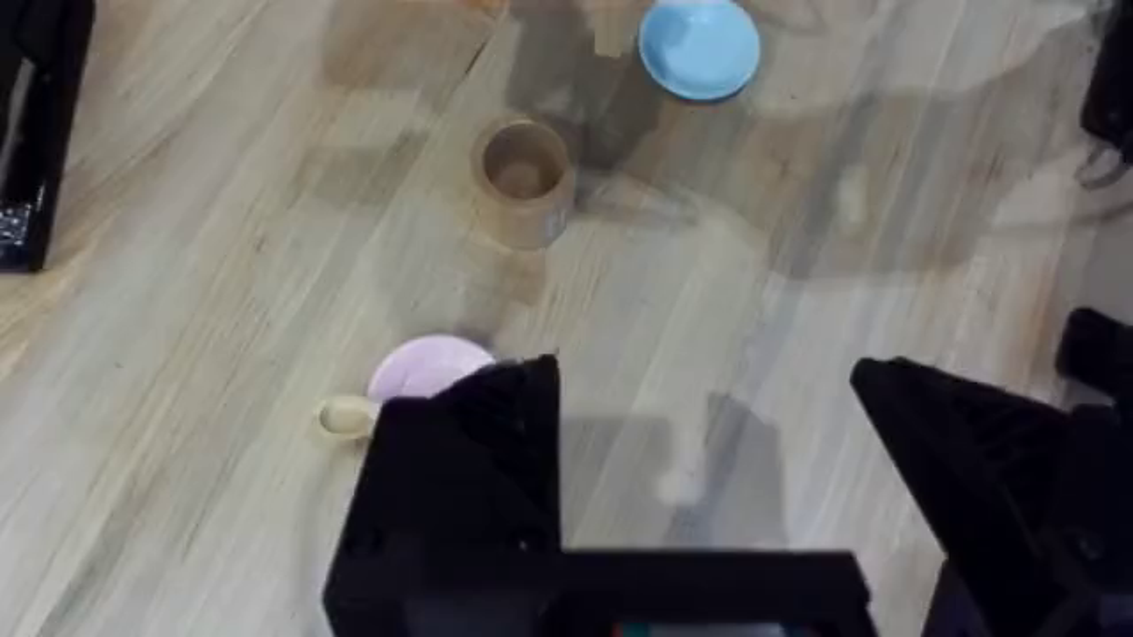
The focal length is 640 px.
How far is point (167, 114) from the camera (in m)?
0.39
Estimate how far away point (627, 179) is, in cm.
40.3
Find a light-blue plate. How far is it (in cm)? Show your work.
Pixel: (698, 36)
Edge pixels: (639, 50), (760, 50)
Apparent size = 760 - 639 = 121 px
Physical size ≈ 7.8 cm
Depth = focal length · physical size / apparent size = 640 · 7.8 / 121 = 41.3 cm
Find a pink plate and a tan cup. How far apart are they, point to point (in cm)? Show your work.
Pink plate: pixel (438, 360), depth ≈ 36.2 cm
Tan cup: pixel (521, 156), depth ≈ 36.6 cm
Gap across the image ≈ 12.4 cm
Depth gap = 36.6 - 36.2 = 0.4 cm
Distance = √(gap across the image² + depth gap²) = √(12.4² + 0.4²) = 12.4 cm
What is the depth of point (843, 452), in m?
0.37
